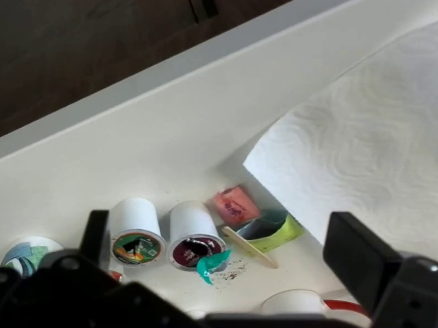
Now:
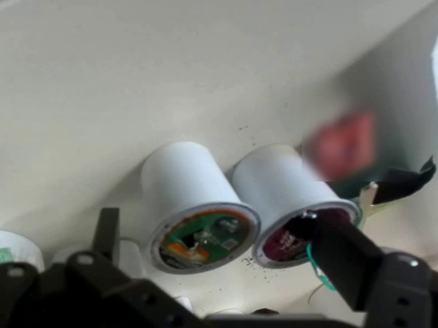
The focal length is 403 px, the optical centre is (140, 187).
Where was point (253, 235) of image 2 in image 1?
[163, 248]
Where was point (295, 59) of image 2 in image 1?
[186, 160]
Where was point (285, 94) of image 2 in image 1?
[187, 176]
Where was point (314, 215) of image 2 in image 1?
[195, 241]
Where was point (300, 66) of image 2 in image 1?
[191, 163]
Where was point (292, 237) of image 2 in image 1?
[192, 253]
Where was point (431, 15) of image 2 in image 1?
[254, 142]
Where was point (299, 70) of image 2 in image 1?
[191, 165]
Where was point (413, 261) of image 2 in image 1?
on the gripper
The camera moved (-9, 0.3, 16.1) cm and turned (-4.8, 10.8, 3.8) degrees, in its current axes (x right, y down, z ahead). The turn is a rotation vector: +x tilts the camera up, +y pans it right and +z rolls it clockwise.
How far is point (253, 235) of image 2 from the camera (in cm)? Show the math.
Same point in image 1: (163, 248)
Lens distortion: small
With the camera's turn undone = (163, 248) rotated by (4.8, -10.8, -3.8) degrees = (90, 215)
Disparity in x = 90 − 253 = -163 px
Pixels from centre = 90 − 140 = -50 px
Depth = (focal length × move right − pixels from centre × move ahead) ÷ disparity = (403 × (-9) − (-50) × 16.1) ÷ (-163) = (-3627 − (-805)) ÷ (-163) = -2822 ÷ (-163) = 17.3 cm
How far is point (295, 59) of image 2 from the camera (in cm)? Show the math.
Same point in image 1: (186, 160)
Lens distortion: small
With the camera's turn undone = (186, 160) rotated by (4.8, -10.8, -3.8) degrees = (107, 125)
Disparity in x = 107 − 295 = -188 px
Pixels from centre = 107 − 140 = -33 px
Depth = (focal length × move right − pixels from centre × move ahead) ÷ disparity = (403 × (-9) − (-33) × 16.1) ÷ (-188) = (-3627 − (-531.3)) ÷ (-188) = -3095.7 ÷ (-188) = 16.5 cm
